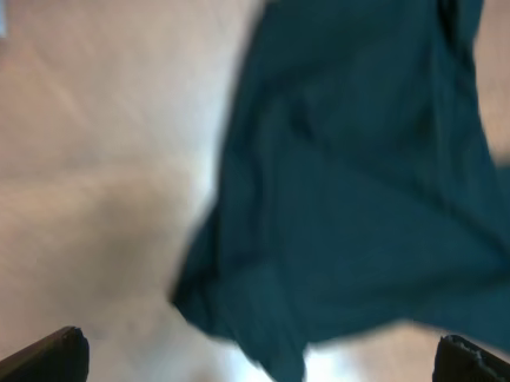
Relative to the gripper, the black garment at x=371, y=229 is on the right.
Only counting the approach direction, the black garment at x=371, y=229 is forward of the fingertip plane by thirty-one centimetres.
